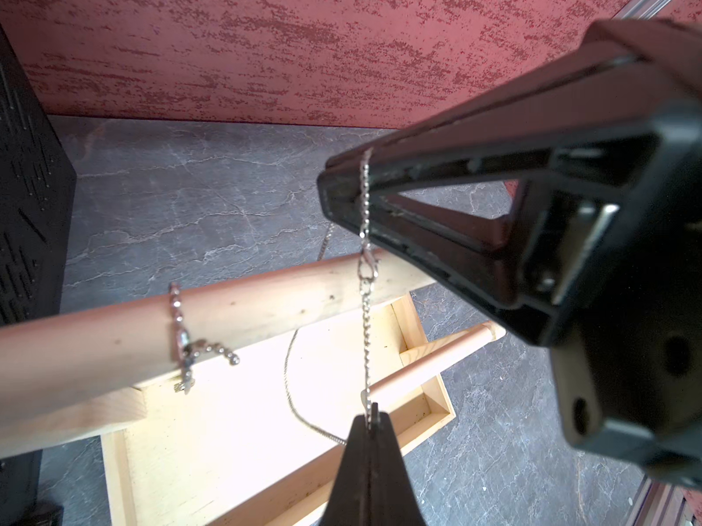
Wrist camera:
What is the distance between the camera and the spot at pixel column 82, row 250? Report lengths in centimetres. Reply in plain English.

The spot at pixel column 82, row 250 appears at a camera distance of 28.1 centimeters.

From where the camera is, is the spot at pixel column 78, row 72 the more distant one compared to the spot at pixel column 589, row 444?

Yes

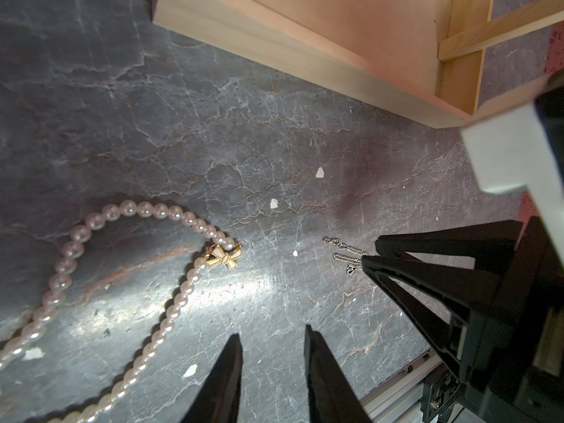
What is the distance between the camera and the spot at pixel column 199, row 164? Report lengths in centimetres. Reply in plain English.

The spot at pixel column 199, row 164 appears at a camera distance of 13.8 centimeters.

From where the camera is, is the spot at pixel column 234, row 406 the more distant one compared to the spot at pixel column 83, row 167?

No

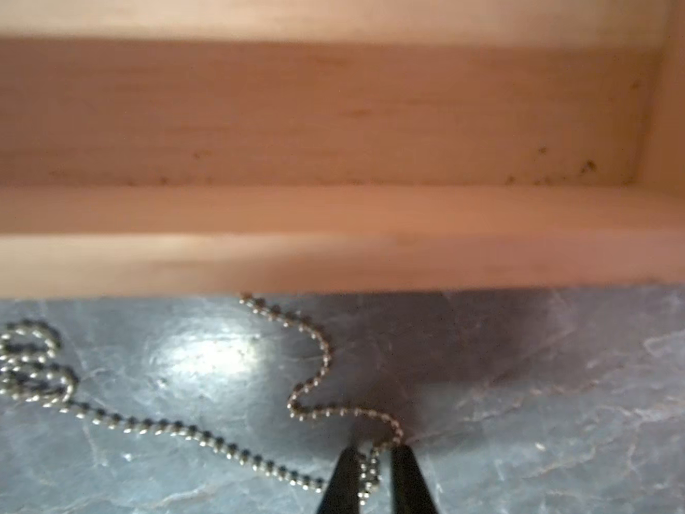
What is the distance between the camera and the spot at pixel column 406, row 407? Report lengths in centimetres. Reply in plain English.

The spot at pixel column 406, row 407 appears at a camera distance of 9.2 centimeters.

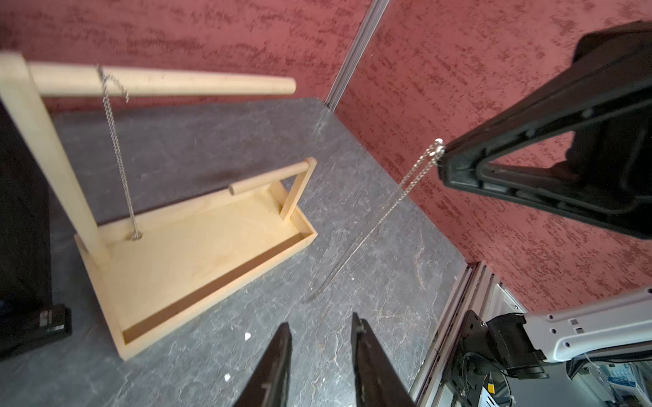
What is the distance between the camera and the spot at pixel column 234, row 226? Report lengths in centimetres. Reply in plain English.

The spot at pixel column 234, row 226 appears at a camera distance of 41.2 centimeters.

